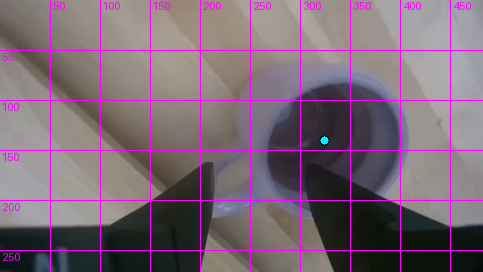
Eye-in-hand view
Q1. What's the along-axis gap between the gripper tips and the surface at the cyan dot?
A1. 8.3 centimeters ahead.

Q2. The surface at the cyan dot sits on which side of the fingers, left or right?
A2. The surface at the cyan dot? right.

